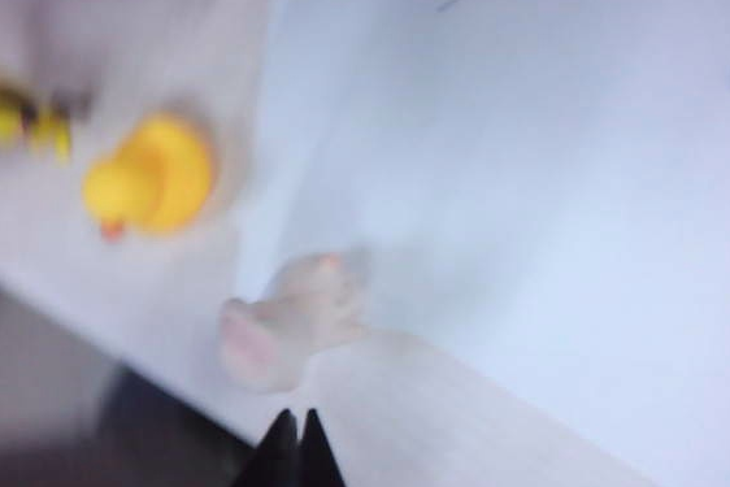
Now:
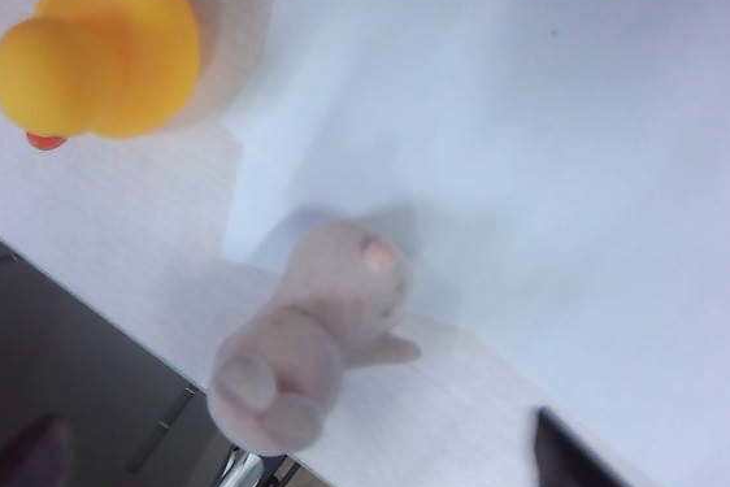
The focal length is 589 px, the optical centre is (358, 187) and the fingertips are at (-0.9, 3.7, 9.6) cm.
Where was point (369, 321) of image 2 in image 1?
[327, 307]
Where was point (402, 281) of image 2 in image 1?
[350, 282]
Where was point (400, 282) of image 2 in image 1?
[347, 281]
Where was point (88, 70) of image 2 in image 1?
[140, 185]
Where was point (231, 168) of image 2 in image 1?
[235, 247]
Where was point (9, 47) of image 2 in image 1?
[93, 175]
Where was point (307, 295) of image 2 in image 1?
[281, 291]
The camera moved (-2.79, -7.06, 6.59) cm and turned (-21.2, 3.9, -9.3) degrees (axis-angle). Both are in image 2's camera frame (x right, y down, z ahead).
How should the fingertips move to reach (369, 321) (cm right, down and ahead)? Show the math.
Match in image 1: (327, 307)
Lens distortion: small
With the camera's turn undone = (327, 307) rotated by (21.2, -3.9, 9.3) degrees = (285, 77)
Disparity in y = 77 - 321 = -244 px
Pixels from centre = 77 - 187 = -110 px
Depth = (focal length * move down - pixels from centre * move ahead) / disparity = (589 * (-7.06) - (-110) * 6.59) / (-244) = (-4158.34 - (-724.9)) / (-244) = -3433.44 / (-244) = 14.1 cm
Right of the camera = (x - centre x) * depth / focal length = (369 - 358) * 14.1 / 589 = 0.3 cm
Down from the camera = (y - centre y) * depth / focal length = (321 - 187) * 14.1 / 589 = 3.2 cm
Offset = (right, down, depth) - fingertips = (0.3, 3.2, 14.1) - (-0.9, 3.7, 9.6) = (1.2, -0.5, 4.5) cm
If I closed now, would that point be between the fingertips? no
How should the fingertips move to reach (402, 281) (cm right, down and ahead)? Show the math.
Match in image 1: (350, 282)
Lens distortion: small
With the camera's turn undone = (350, 282) rotated by (21.2, -3.9, 9.3) degrees = (312, 56)
Disparity in y = 56 - 281 = -225 px
Pixels from centre = 56 - 187 = -131 px
Depth = (focal length * move down - pixels from centre * move ahead) / disparity = (589 * (-7.06) - (-131) * 6.59) / (-225) = (-4158.34 - (-863.29)) / (-225) = -3295.05 / (-225) = 14.6 cm
Right of the camera = (x - centre x) * depth / focal length = (402 - 358) * 14.6 / 589 = 1.1 cm
Down from the camera = (y - centre y) * depth / focal length = (281 - 187) * 14.6 / 589 = 2.3 cm
Offset = (right, down, depth) - fingertips = (1.1, 2.3, 14.6) - (-0.9, 3.7, 9.6) = (2.0, -1.4, 5.0) cm
If I closed now, would that point be between the fingertips? no
